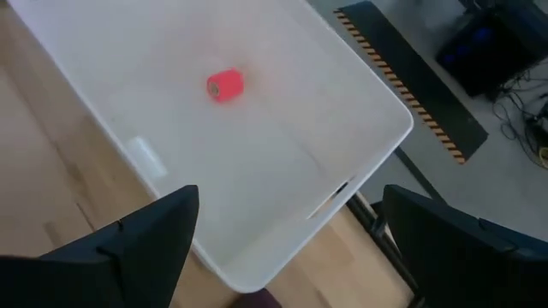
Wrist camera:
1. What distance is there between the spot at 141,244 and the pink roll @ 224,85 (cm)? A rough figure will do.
~45cm.
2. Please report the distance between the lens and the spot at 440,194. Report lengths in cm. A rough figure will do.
~161cm.
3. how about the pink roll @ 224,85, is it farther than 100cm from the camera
No.
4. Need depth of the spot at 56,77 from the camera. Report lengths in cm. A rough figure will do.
~45cm.
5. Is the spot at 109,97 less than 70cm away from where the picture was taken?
Yes.
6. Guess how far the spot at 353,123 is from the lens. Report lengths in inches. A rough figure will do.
~17in.
